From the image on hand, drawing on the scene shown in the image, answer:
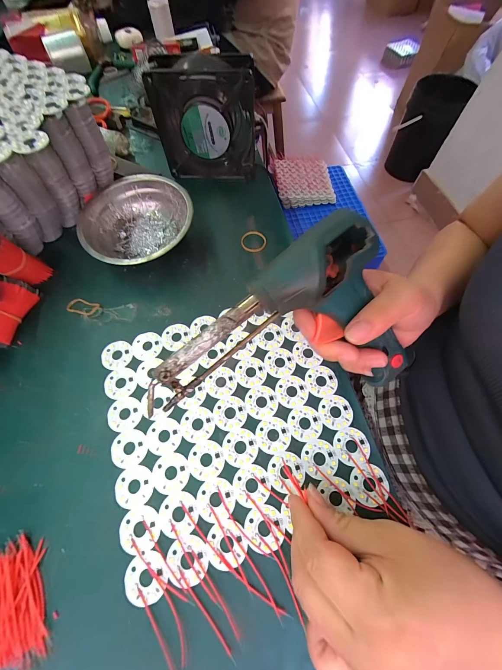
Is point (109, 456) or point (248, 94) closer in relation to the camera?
point (109, 456)

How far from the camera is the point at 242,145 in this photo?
0.37 metres

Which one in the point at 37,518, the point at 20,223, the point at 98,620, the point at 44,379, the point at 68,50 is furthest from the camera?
the point at 68,50

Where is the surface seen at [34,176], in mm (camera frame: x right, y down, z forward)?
(-231, -169, 282)

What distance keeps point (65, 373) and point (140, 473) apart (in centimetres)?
12.8

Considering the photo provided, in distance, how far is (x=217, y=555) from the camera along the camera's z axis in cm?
19.9

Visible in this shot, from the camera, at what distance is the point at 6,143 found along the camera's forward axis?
0.753ft

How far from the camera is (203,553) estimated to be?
7.89 inches

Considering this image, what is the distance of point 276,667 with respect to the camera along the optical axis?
0.573ft

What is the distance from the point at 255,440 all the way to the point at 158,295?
188 mm

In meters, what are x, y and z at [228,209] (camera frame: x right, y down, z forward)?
(-0.031, -0.172, 0.362)

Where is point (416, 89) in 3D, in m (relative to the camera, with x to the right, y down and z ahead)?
(0.795, -1.176, 1.263)

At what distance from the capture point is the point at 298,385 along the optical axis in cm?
25.6

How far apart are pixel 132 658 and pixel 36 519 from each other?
120 mm

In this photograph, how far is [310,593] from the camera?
144mm

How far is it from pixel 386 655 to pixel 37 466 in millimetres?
270

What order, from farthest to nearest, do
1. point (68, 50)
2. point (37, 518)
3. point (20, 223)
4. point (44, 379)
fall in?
1. point (68, 50)
2. point (20, 223)
3. point (44, 379)
4. point (37, 518)

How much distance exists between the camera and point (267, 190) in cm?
38.2

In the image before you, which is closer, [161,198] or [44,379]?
[44,379]

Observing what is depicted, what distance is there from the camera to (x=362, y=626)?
4.82 inches

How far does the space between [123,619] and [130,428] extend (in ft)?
0.42

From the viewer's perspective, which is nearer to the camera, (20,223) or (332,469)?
(332,469)

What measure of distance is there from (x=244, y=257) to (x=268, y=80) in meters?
1.05
